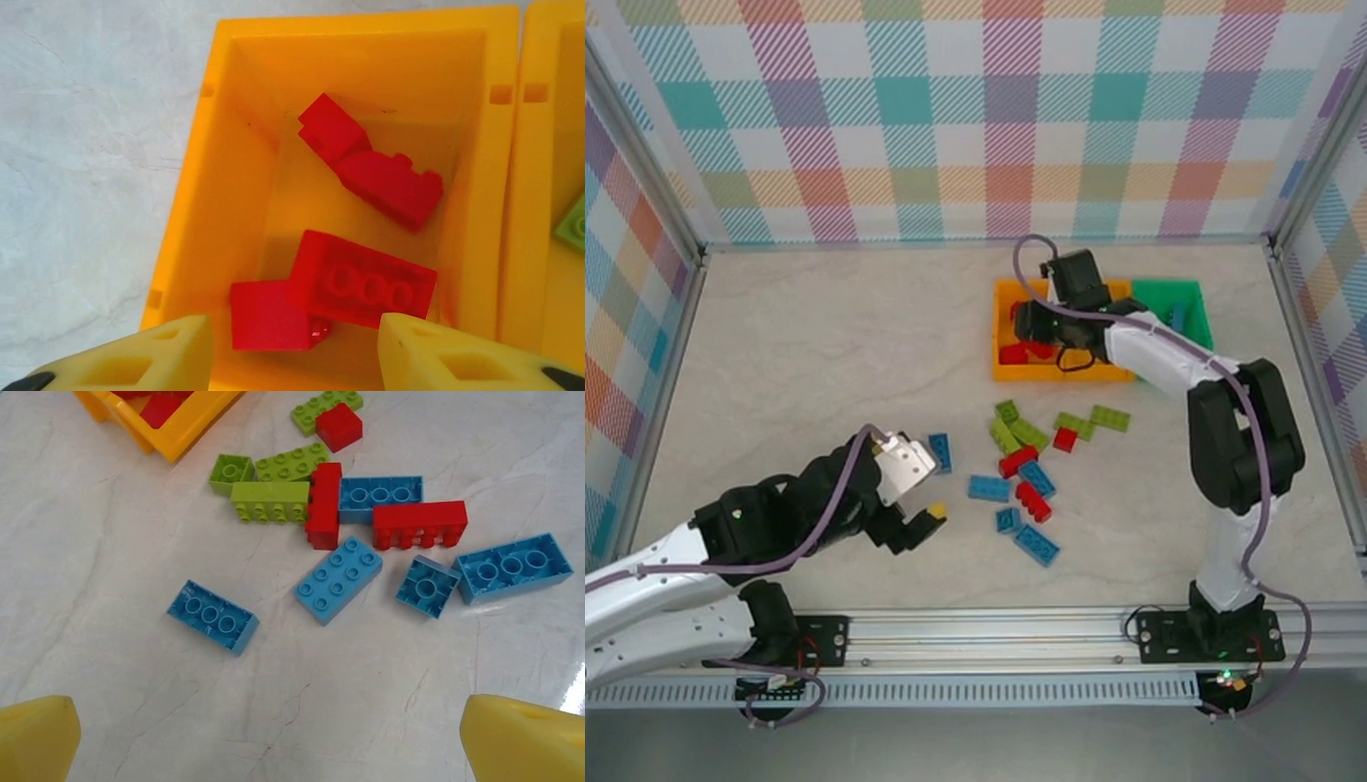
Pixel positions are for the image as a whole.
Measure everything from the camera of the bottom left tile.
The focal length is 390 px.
In which direction and by how much should the end effector translate sideways to align with the loose bricks at pixel (339, 578) in centimetres? Tell me briefly.
Answer:
5.3cm to the right, more or less.
What is the distance between the camera and the loose bricks at pixel (339, 578) in centimetres? Tell me briefly.
Answer:
The camera is 28.0cm from the loose bricks at pixel (339, 578).
